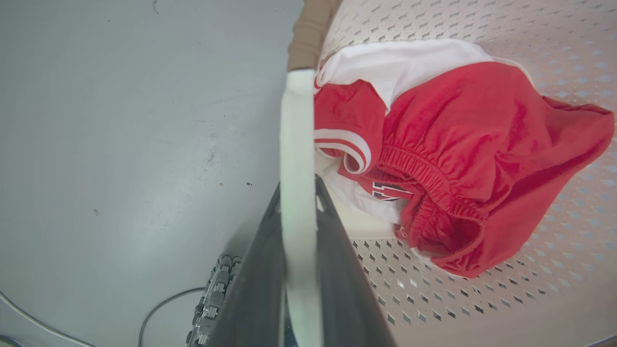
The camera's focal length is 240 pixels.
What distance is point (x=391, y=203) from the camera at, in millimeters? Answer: 246
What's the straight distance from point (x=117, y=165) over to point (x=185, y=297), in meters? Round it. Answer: 0.29
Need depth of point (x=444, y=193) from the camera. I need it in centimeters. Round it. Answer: 22
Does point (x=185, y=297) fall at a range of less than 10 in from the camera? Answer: nope
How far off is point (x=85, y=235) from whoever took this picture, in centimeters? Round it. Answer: 43
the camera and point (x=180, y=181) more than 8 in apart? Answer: yep
